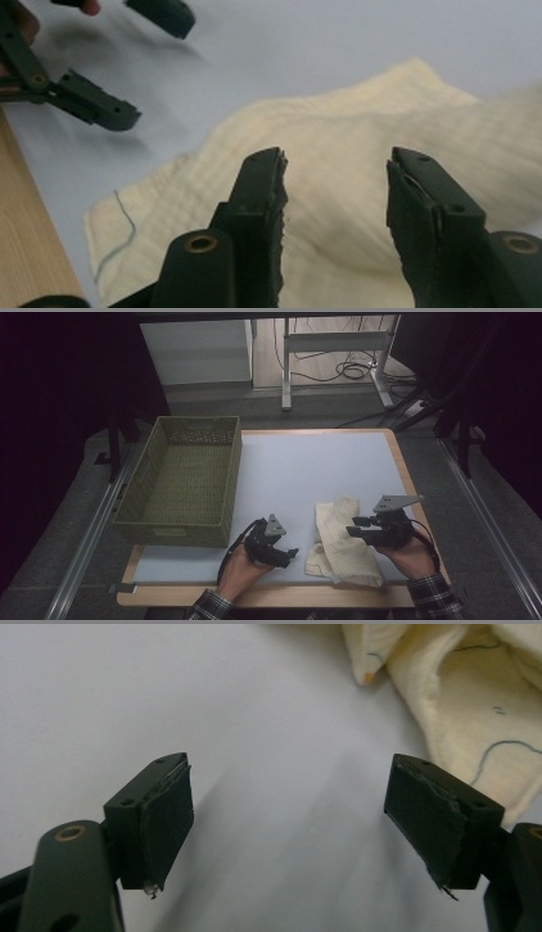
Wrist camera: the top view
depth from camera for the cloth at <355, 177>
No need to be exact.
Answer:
About 19 centimetres.
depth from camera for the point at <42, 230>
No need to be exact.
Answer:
About 22 centimetres.
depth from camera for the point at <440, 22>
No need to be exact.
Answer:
About 24 centimetres.
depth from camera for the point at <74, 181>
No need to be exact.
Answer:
About 23 centimetres.
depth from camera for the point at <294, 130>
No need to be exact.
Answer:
About 21 centimetres.
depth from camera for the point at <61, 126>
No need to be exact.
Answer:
About 26 centimetres.
